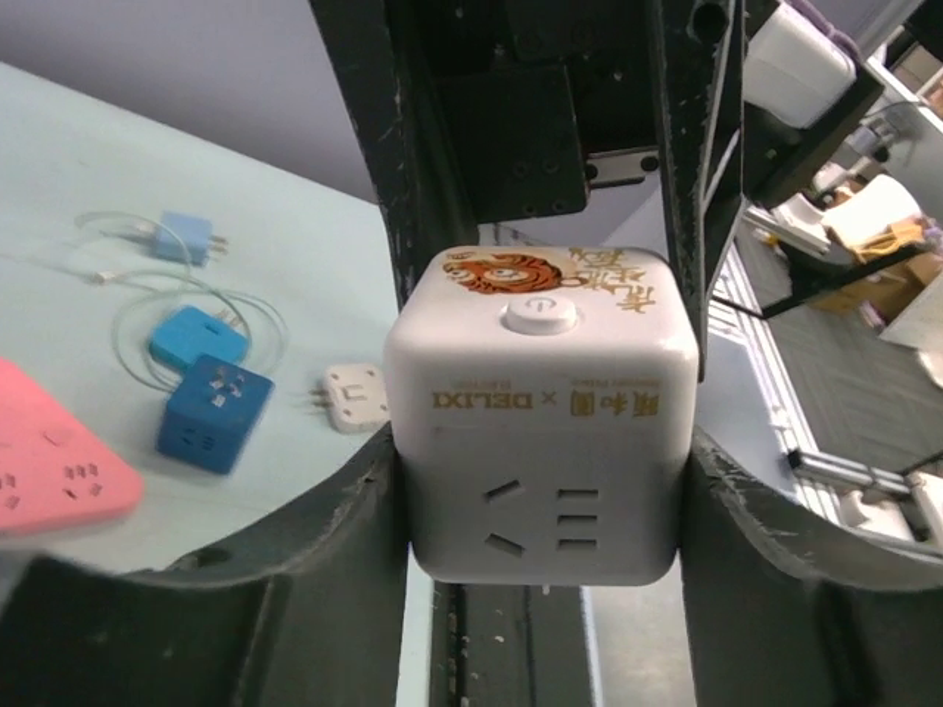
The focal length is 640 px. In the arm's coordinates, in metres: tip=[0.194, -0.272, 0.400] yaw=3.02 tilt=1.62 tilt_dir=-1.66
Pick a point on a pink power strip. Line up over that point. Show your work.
Pink power strip: pixel (30, 477)
Where the gripper would land: (554, 435)
Error right in the picture ≈ -0.186 m
Error up in the picture ≈ 0.130 m (measured parallel to the ground, though from here the point appears below the landing spot)
Picture right, in the arm's axes = (cos(yaw), sin(yaw)) = (cos(3.02), sin(3.02)) = (-0.993, 0.121)
Picture up, in the arm's axes = (-sin(yaw), cos(yaw)) = (-0.121, -0.993)
Move = error right × picture right + error up × picture up = -0.186 × (-0.993, 0.121) + 0.130 × (-0.121, -0.993) = (0.169, -0.152) m
Target = tip + move = (0.194, -0.272) + (0.169, -0.152) = (0.363, -0.424) m
Length of the move = √(0.169² + (-0.152)²) = 0.227 m
Lined up before the move (within 0.02 m)? 0.227 ≥ 0.02, so no
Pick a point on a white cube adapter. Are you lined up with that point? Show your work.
White cube adapter: pixel (541, 352)
Where the gripper would land: (554, 435)
Error right in the picture ≈ -0.023 m
Error up in the picture ≈ -0.015 m (measured parallel to the ground, though from here the point appears above the landing spot)
Picture right, in the arm's axes = (cos(yaw), sin(yaw)) = (cos(3.02), sin(3.02)) = (-0.993, 0.121)
Picture up, in the arm's axes = (-sin(yaw), cos(yaw)) = (-0.121, -0.993)
Move = error right × picture right + error up × picture up = -0.023 × (-0.993, 0.121) + (-0.015) × (-0.121, -0.993) = (0.025, 0.012) m
Target = tip + move = (0.194, -0.272) + (0.025, 0.012) = (0.219, -0.260) m
Length of the move = √(0.025² + 0.012²) = 0.028 m
Lined up (within 0.02 m)? 0.028 ≥ 0.02, so no
